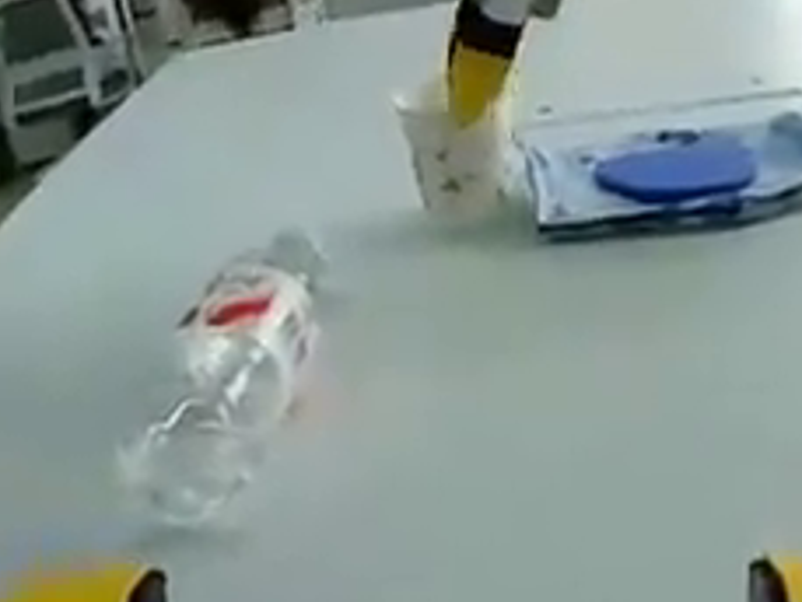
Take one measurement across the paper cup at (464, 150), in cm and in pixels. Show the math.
Actual size ~ 5.7 cm
Opposite edges: (411, 150), (509, 150)
Apparent size = 509 - 411 = 98 px
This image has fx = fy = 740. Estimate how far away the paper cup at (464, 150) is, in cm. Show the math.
Distance = focal length * actual size / apparent size = 740 * 5.7 / 98 = 43.0 cm
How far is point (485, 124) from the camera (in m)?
0.411
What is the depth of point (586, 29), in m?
0.864
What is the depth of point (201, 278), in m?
0.452
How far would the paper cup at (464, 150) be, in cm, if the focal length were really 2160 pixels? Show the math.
Distance = focal length * actual size / apparent size = 2160 * 5.7 / 98 = 125.6 cm
